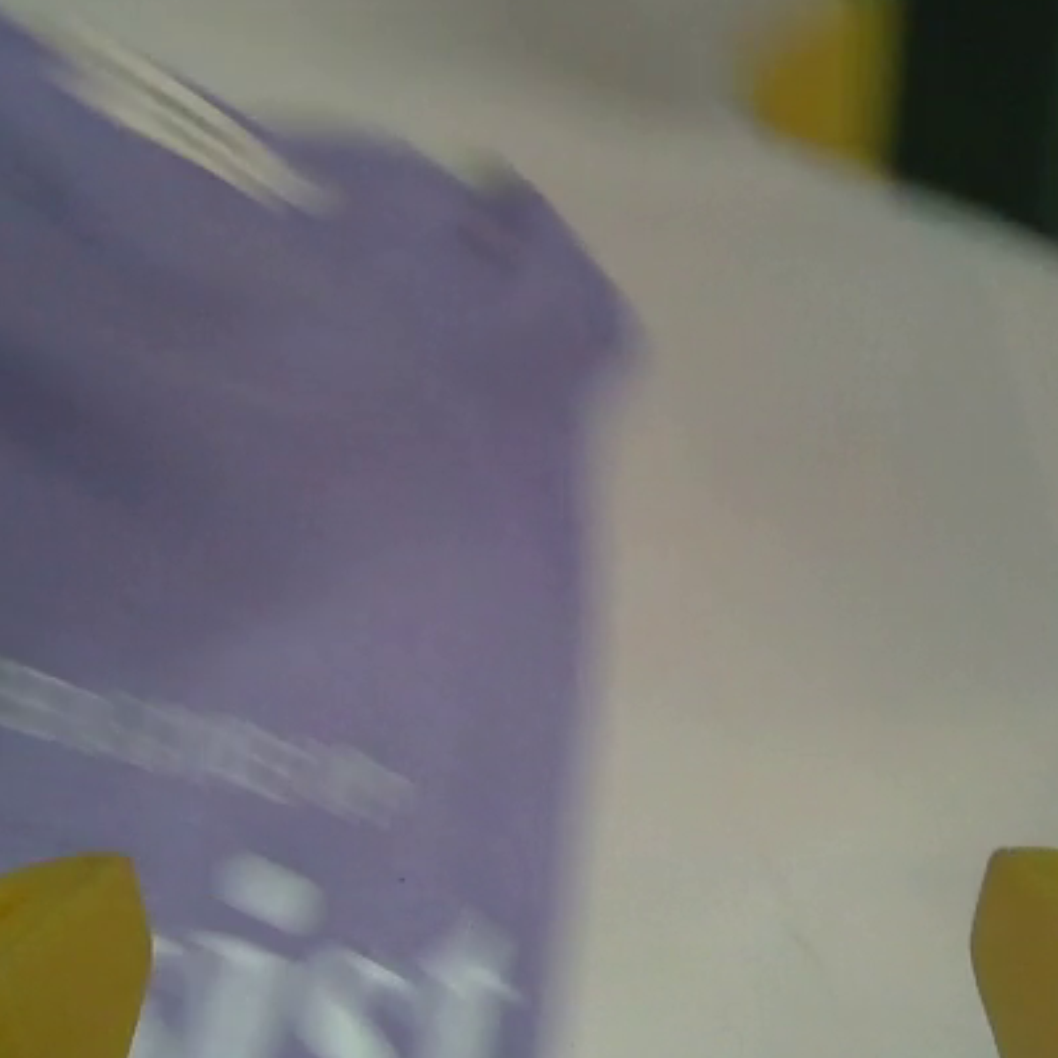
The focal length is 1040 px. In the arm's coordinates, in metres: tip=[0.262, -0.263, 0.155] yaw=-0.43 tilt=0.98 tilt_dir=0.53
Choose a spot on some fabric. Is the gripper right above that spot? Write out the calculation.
Fabric: at (138, 427)
Where the gripper would land: (87, 871)
Gap right in the image ≈ 0.000 m
Gap up in the image ≈ 0.090 m
Image right, in the arm's axes = (cos(yaw), sin(yaw)) = (cos(-0.43), sin(-0.43)) = (0.909, -0.417)
Image up, in the arm's axes = (-sin(yaw), cos(yaw)) = (0.417, 0.909)
Move = gap right * image right + gap up * image up = 0.000 * (0.909, -0.417) + 0.090 * (0.417, 0.909) = (0.038, 0.082) m
Target = tip + move = (0.262, -0.263) + (0.038, 0.082) = (0.300, -0.181) m
Length of the move = sqrt(0.038^2 + 0.082^2) = 0.090 m
Lined up (within 0.02 m)? 0.090 >= 0.02, so no
